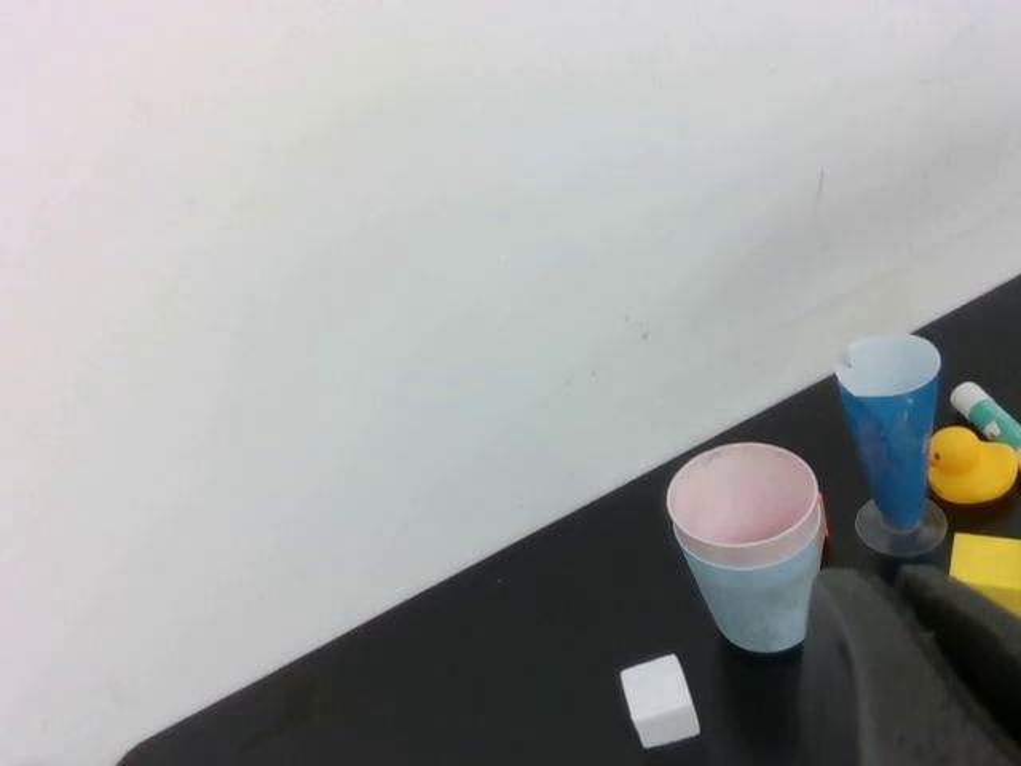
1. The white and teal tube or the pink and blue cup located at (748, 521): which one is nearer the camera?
The pink and blue cup.
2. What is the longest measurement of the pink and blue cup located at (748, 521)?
12.6 centimeters.
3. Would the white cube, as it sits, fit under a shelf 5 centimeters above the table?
Yep.
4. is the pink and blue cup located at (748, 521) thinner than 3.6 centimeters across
Nope.
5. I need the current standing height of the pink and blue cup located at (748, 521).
11.2 centimeters.
